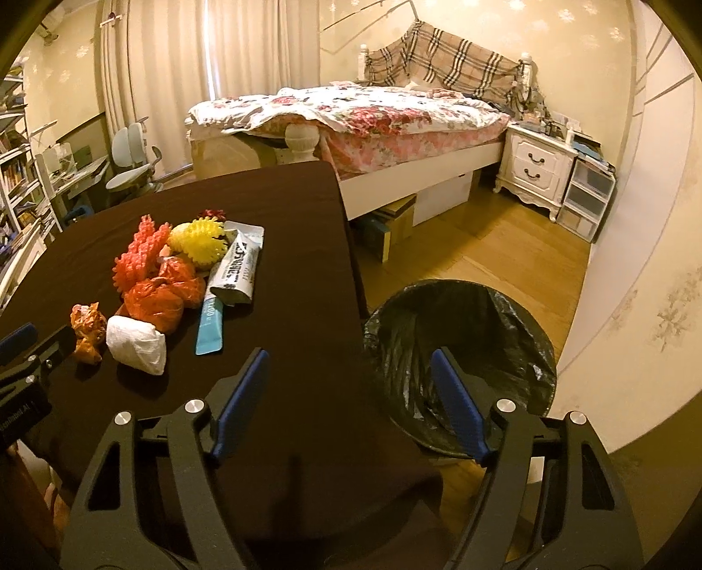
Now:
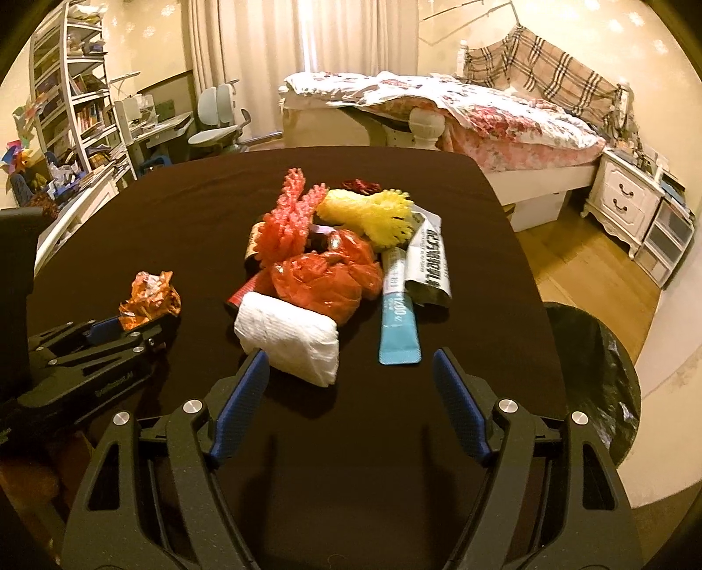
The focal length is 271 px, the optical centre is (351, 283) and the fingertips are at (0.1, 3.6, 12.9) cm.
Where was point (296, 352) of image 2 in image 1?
[131, 350]
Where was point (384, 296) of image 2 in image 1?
[204, 302]
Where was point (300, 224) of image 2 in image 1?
[137, 261]
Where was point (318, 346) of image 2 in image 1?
[140, 343]
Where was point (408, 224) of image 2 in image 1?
[223, 242]
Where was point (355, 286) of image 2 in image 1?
[175, 299]
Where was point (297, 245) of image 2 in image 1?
[140, 275]
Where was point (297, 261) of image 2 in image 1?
[134, 288]
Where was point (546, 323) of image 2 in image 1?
[346, 305]
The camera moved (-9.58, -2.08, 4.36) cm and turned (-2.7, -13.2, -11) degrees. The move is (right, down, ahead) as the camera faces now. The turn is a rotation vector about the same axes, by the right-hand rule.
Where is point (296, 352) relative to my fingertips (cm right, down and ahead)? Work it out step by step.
In image 1: (131, 350)
Lens distortion: too large to triangulate
Depth by eye ≈ 12.5 cm
Right of the camera ≈ -2.7 cm
Down from the camera ≈ 3.3 cm
From the fingertips = (right, down, depth) − fingertips = (-2.7, 3.3, 12.5) − (0.1, 3.6, 12.9) = (-2.8, -0.3, -0.4) cm
If I closed now, would that point be between the fingertips? maybe
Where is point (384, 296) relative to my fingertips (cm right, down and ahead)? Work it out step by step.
In image 1: (204, 302)
Lens distortion: too large to triangulate
Depth by eye ≈ 17.8 cm
Right of the camera = (x − centre x) × depth / focal length = (384 − 351) × 17.8 / 271 = 2.2 cm
Down from the camera = (y − centre y) × depth / focal length = (296 − 283) × 17.8 / 271 = 0.9 cm
From the fingertips = (right, down, depth) − fingertips = (2.2, 0.9, 17.8) − (0.1, 3.6, 12.9) = (2.1, -2.7, 4.9) cm
If I closed now, would that point be between the fingertips? no
